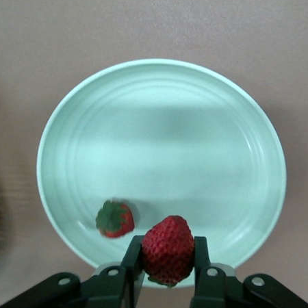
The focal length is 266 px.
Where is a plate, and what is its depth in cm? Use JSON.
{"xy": [163, 106], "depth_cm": 21.1}
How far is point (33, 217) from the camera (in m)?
0.251
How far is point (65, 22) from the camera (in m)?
0.198
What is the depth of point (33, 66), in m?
0.208
